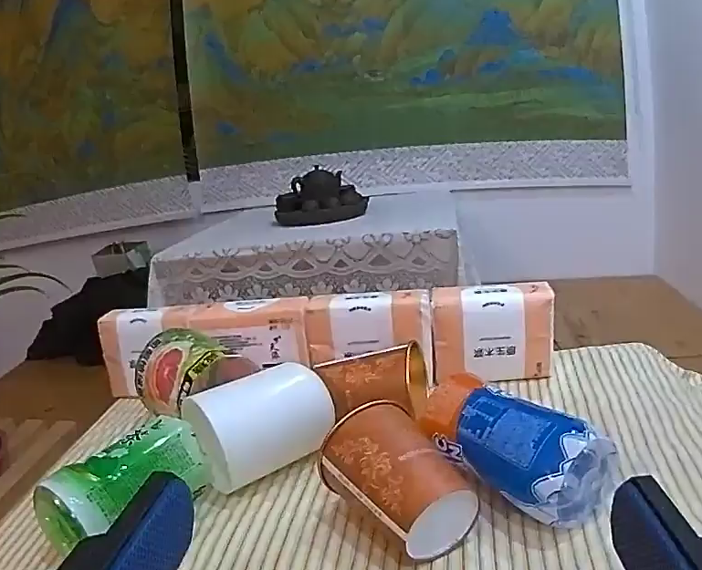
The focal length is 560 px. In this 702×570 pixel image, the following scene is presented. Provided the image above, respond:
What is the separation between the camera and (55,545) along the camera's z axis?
304 millimetres

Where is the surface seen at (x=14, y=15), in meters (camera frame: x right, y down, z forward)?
(-1.403, -1.120, 1.820)

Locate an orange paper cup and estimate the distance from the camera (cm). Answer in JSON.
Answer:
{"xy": [393, 480], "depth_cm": 29.6}

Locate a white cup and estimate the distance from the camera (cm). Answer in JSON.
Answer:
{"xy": [266, 425], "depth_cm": 37.8}

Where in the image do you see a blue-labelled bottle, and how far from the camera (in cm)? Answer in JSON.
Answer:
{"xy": [526, 452], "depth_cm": 30.4}

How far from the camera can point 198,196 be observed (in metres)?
1.954

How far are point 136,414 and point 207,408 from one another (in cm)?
19.8

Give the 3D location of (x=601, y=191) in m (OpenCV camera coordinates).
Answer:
(0.843, -0.328, 1.765)

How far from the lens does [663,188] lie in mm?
1654

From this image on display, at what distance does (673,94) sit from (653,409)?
1.469 m

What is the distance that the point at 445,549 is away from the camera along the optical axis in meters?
0.302

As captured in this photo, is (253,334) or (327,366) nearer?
(327,366)

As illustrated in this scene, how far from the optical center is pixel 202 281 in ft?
4.176

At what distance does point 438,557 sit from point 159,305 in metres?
1.131

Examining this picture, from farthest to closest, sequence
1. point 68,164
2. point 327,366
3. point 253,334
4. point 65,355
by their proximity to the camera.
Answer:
point 68,164, point 65,355, point 253,334, point 327,366

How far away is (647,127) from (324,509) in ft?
5.909

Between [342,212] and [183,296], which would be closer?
[183,296]

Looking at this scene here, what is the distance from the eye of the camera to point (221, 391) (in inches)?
15.19

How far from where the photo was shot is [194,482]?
363 mm

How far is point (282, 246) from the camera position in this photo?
1.225 meters
